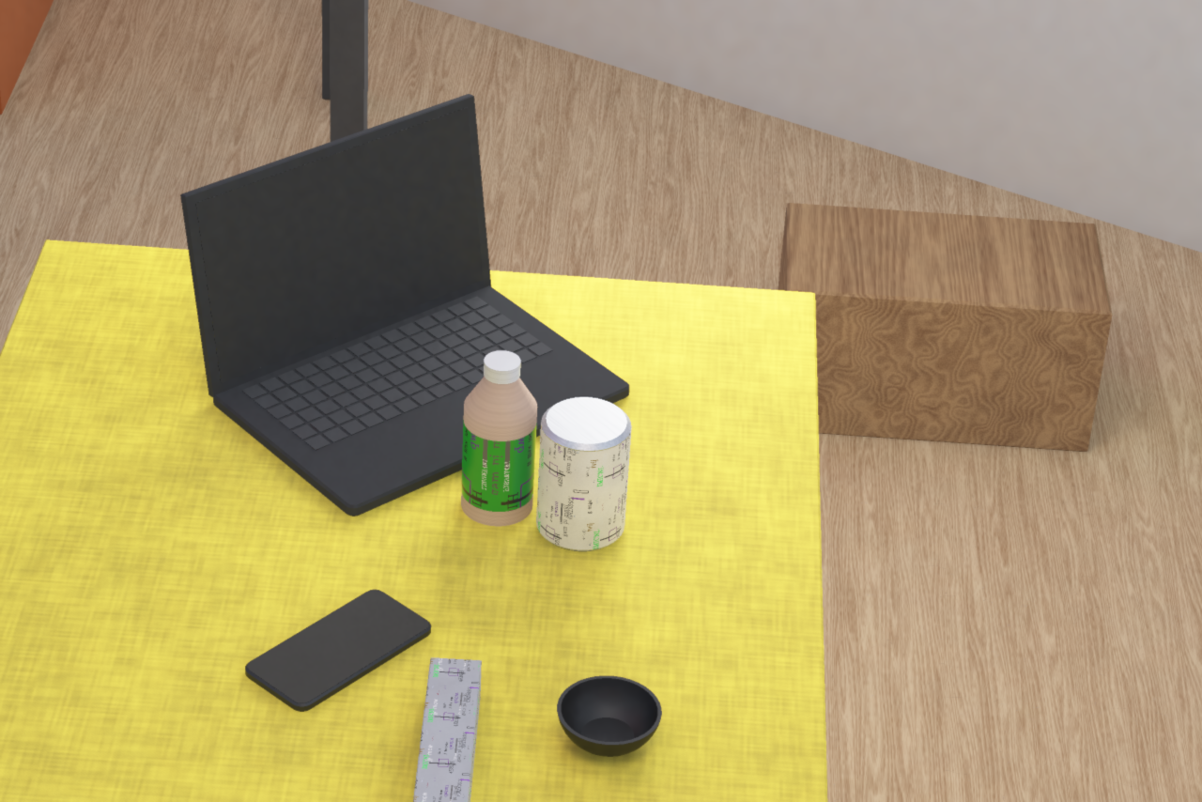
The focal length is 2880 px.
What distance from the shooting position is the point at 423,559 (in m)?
2.367

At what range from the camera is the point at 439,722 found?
7.029 ft

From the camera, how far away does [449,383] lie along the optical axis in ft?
8.386

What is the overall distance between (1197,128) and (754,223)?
70.7cm

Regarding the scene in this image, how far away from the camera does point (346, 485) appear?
2.425 m

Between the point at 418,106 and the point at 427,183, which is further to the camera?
the point at 418,106

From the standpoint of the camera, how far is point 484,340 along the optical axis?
8.583 ft

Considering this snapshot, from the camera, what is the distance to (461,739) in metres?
2.128

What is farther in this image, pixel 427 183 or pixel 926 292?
pixel 926 292

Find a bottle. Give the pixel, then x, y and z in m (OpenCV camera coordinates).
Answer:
(499, 444), at (-0.084, 0.036, 2.361)

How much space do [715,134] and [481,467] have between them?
2506 millimetres

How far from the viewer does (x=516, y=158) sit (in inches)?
185.74

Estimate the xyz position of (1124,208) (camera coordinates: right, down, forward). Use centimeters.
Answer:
(84.0, -30.8, 461.6)

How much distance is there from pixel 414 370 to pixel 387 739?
1.577 ft

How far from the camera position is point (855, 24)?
4.708 metres

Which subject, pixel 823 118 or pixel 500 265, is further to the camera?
pixel 823 118

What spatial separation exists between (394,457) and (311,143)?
2.331 metres

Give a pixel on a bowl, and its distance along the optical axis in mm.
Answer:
(608, 715), 2211 mm

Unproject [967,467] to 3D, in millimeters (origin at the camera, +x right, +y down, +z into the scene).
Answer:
(518, 94, 4065)
